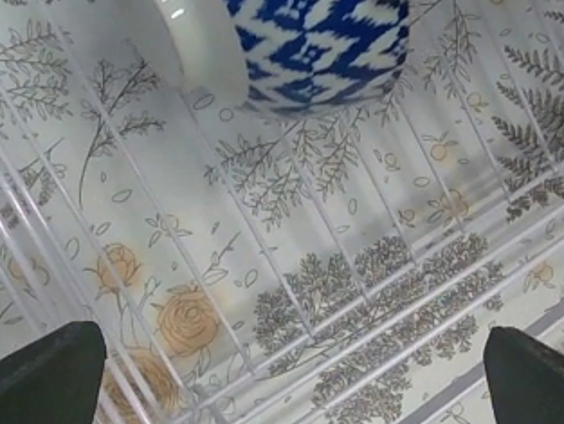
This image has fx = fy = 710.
Is it the case that the point at (272, 8) is closer to the camera than the point at (11, 101)?
yes
Between the point at (372, 246) and the point at (11, 101), what's the distance (cm)? Digits only.
17
Work out how far the point at (372, 246) is from the camera's viewpoint. Answer in cm. Digits only.
34
i need the depth for the point at (260, 89)
Answer in cm. Digits only.
21
Let me know the depth of the point at (105, 2). Answer in cm. Digits only.
31
What distance separates the point at (373, 228) from the point at (260, 89) (cm)? Digits only.
14
